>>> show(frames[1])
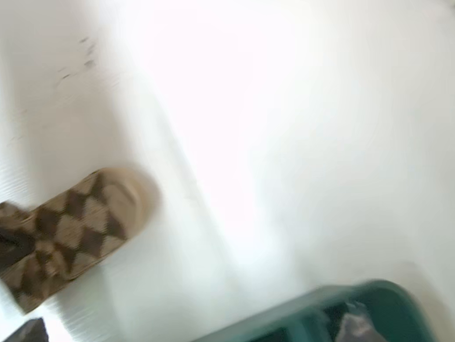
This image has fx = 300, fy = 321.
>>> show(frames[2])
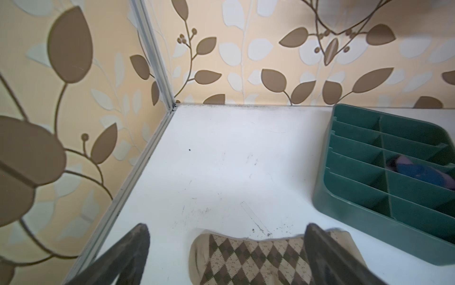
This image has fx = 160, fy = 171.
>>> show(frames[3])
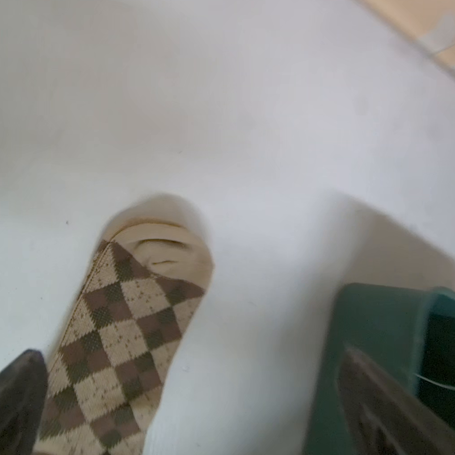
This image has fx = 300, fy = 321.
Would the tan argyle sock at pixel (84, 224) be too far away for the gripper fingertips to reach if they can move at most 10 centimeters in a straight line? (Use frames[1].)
Yes.

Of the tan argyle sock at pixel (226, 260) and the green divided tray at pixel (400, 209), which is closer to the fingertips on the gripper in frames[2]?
tan argyle sock

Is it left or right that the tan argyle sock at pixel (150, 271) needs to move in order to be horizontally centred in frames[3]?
right

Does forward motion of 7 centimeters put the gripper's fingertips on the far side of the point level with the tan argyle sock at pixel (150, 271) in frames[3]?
No.

